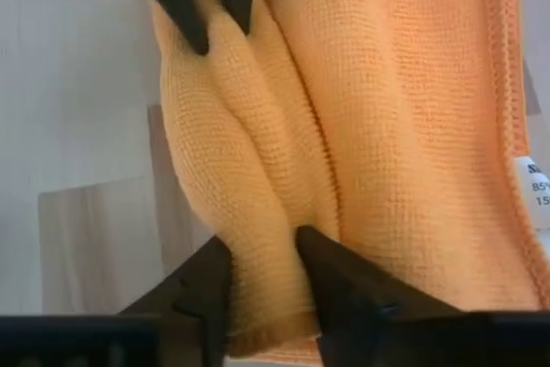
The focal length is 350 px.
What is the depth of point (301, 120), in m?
0.105
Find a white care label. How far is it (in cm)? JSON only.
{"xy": [549, 210], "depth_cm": 9.9}
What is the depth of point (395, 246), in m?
0.093
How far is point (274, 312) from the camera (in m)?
0.083
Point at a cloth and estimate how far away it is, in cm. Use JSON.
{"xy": [345, 121], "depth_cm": 10.1}
